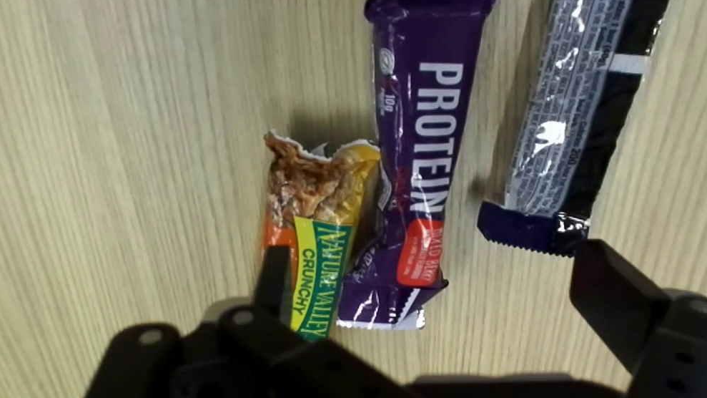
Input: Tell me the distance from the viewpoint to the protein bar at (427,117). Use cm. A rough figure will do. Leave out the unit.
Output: 19
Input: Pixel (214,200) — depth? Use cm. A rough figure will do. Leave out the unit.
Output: 25
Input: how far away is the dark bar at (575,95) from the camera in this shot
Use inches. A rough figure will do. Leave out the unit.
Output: 7
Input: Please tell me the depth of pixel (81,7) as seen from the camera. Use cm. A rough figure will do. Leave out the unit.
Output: 21
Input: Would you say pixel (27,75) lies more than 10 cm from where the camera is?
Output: Yes
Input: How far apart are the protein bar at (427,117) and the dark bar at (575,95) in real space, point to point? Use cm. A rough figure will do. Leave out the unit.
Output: 5
